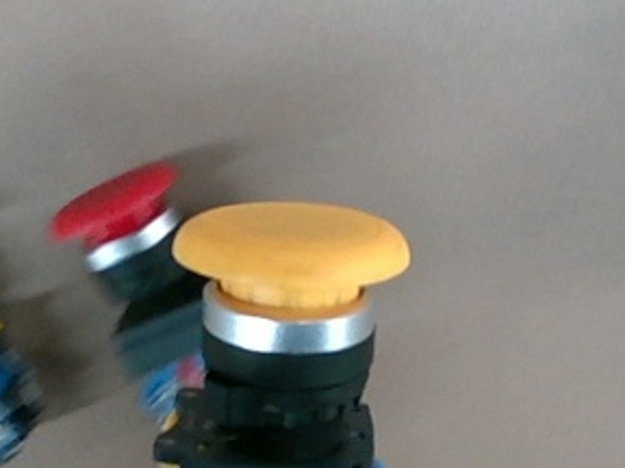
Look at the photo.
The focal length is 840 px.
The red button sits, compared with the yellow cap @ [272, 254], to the left in the photo.
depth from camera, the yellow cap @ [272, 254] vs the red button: closer
